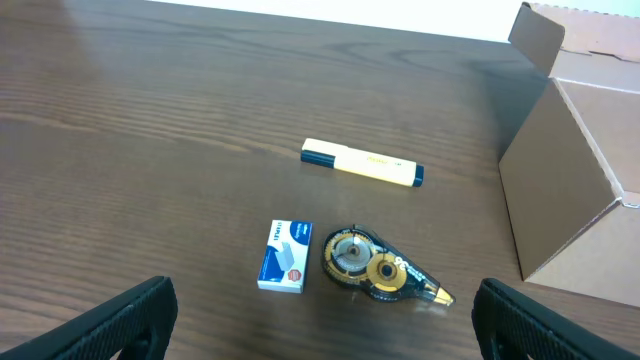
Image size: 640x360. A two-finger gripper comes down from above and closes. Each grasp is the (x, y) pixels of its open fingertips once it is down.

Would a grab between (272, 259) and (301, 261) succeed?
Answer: No

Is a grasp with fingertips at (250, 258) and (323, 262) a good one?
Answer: Yes

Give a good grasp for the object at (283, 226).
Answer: [[251, 255], [322, 263]]

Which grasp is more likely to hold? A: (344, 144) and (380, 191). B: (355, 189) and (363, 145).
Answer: B

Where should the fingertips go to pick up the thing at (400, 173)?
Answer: [[351, 191], [369, 144]]

